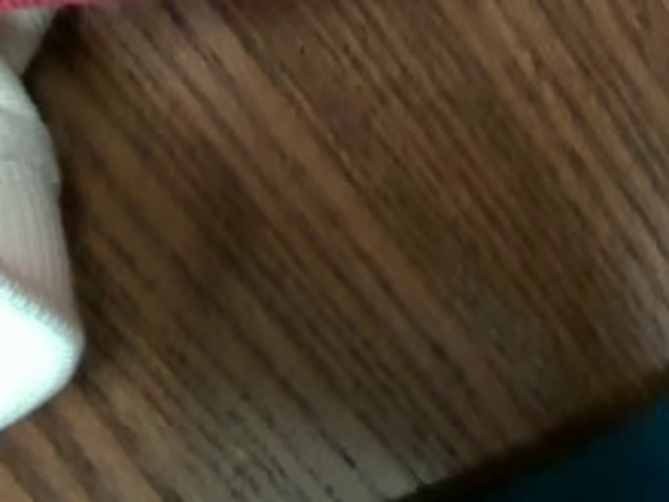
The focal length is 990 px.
depth to the surface at 551,68: 8.7 centimeters
lens-to-surface at 618,132 distance: 8.9 centimeters
the surface at 28,74 distance to camera: 8.3 centimeters
